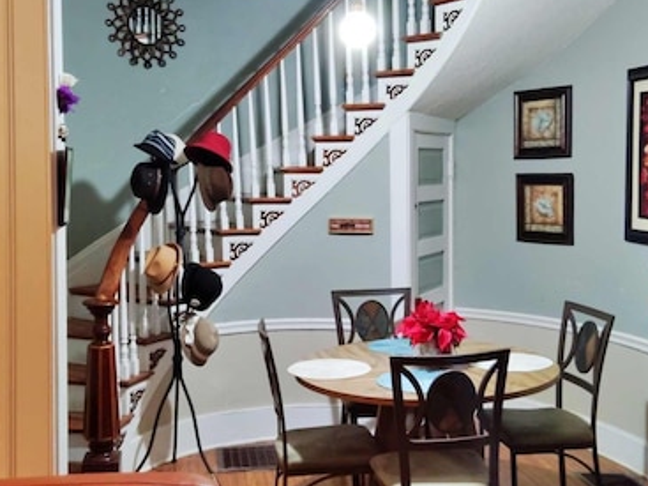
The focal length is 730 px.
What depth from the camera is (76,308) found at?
4.27 meters

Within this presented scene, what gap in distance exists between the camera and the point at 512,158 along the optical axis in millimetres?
4652

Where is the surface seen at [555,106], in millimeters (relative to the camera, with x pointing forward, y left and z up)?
(4330, -1372, 812)

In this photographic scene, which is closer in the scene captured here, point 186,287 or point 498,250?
point 186,287

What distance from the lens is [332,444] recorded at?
121 inches

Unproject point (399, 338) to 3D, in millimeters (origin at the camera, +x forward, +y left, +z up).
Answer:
(3686, -378, -474)

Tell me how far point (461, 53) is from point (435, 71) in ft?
0.59

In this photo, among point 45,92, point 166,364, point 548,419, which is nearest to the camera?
point 45,92

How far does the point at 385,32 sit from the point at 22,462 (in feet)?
10.8

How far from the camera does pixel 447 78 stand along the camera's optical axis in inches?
168

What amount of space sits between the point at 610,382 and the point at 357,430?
1.62 m

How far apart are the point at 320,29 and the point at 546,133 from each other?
1549 mm

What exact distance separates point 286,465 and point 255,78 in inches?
97.7

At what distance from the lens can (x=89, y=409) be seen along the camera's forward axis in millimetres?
2984

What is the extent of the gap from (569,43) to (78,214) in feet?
11.0

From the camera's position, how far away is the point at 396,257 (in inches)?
174

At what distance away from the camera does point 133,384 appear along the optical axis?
3.65 meters

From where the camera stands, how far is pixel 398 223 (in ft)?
14.4

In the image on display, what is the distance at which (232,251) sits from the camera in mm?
4352

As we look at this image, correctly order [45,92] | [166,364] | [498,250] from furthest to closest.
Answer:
[498,250]
[166,364]
[45,92]

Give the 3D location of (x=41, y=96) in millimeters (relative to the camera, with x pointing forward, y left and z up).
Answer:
(2294, 914, 474)

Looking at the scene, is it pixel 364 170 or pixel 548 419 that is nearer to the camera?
pixel 548 419

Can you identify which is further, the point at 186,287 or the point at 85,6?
the point at 85,6
